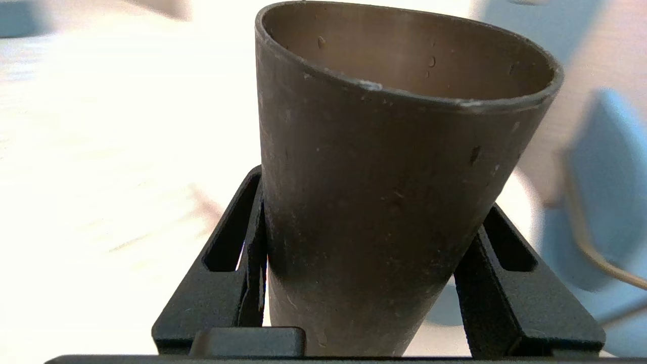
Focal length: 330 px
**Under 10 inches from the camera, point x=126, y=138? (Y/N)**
N.

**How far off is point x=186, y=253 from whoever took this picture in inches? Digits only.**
10.8

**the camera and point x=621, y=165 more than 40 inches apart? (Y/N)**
N.

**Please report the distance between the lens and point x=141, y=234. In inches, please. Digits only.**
11.1

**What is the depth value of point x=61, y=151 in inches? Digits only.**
13.8

